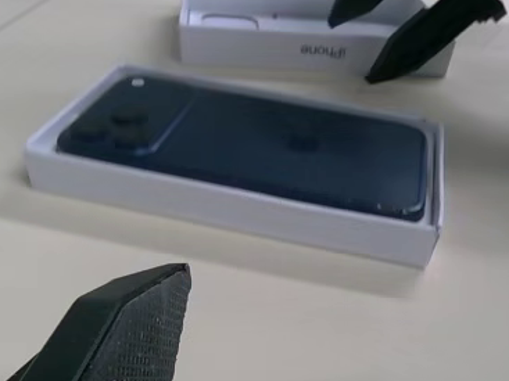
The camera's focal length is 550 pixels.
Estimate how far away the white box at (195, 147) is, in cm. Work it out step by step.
Real span ≈ 16.9 cm
Opposite edges: (52, 119), (442, 198)
Apparent span = √((442 - 52)² + (198 - 119)²) = 398 px
Depth = focal length · real span / apparent span = 550 · 16.9 / 398 = 23.4 cm
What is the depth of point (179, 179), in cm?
21.3
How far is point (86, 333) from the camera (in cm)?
6.9
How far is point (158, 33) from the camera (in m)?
0.379
